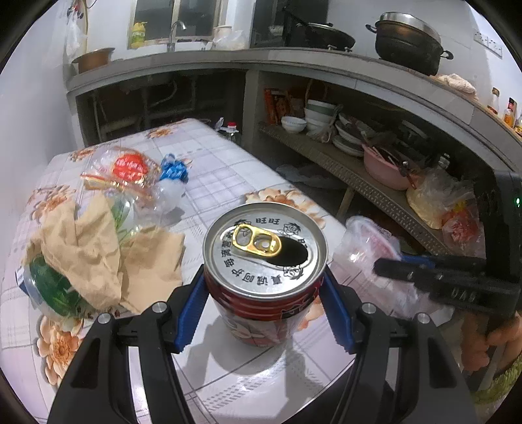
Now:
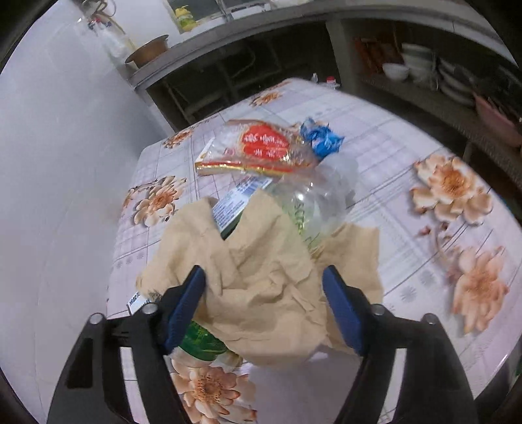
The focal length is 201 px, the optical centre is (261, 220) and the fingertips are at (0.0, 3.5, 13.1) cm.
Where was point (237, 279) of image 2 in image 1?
[75, 242]
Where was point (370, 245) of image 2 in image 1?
[175, 246]
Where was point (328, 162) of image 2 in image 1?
[159, 185]
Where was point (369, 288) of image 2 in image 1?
[168, 278]
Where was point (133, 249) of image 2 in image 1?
[26, 239]
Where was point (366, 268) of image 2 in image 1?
[169, 262]
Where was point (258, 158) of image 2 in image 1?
[120, 178]
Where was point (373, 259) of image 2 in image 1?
[174, 256]
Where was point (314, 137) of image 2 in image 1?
[166, 168]
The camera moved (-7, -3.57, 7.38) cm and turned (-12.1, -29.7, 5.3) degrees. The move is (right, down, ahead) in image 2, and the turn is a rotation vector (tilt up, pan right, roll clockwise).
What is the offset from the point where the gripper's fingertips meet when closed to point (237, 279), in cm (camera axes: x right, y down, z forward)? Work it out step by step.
In image 1: (75, 242)
Lens distortion: too large to triangulate
Depth ≈ 11.2 cm
Right of the camera = (x - centre x) × depth / focal length = (237 - 261) × 11.2 / 201 = -1.3 cm
Down from the camera = (y - centre y) × depth / focal length = (279 - 220) × 11.2 / 201 = 3.3 cm
Offset = (right, down, depth) - fingertips = (-1.3, 3.3, 11.2) - (0.0, 3.5, 13.1) = (-1.3, -0.2, -1.9) cm
Between the fingers? yes
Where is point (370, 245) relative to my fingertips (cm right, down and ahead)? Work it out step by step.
In image 1: (175, 246)
Lens distortion: too large to triangulate
Depth ≈ 14.8 cm
Right of the camera ≈ 9.1 cm
Down from the camera ≈ 2.1 cm
Offset = (right, down, depth) - fingertips = (9.1, 2.1, 14.8) - (0.0, 3.5, 13.1) = (9.1, -1.4, 1.7) cm
Between the fingers? no
